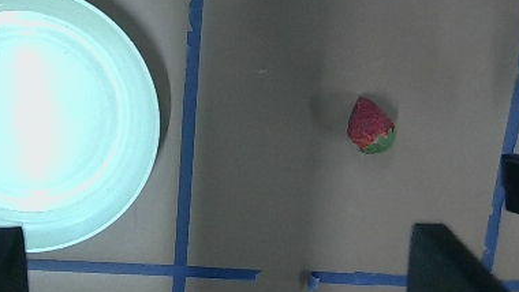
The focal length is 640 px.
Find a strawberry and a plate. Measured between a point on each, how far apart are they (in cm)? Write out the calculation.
Strawberry: at (370, 127), depth ≈ 44.4 cm
Plate: at (18, 111), depth ≈ 46.4 cm
Offset in the image plane ≈ 25.0 cm
Depth offset = 46.4 − 44.4 = 2.0 cm
Distance = √(offset in the image plane² + depth offset²) = √(25.0² + 2.0²) = 25.1 cm
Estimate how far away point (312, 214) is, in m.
0.488
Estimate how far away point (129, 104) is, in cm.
45.6
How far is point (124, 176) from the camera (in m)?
0.465
